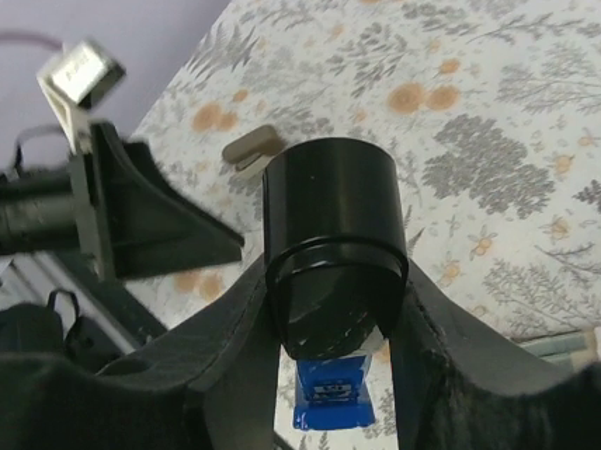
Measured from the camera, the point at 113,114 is 816mm away.
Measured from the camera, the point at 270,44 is 714mm away.
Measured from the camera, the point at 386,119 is 562mm away.
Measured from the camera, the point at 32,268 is 776mm away.
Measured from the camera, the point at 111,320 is 655mm away.
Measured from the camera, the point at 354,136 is 575mm away.
